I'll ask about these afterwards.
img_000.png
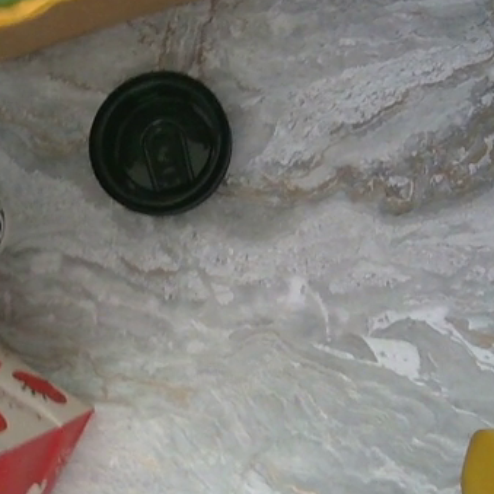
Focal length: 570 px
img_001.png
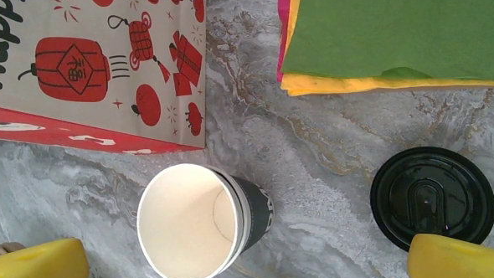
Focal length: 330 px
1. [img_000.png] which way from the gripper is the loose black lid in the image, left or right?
left
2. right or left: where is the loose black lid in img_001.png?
right
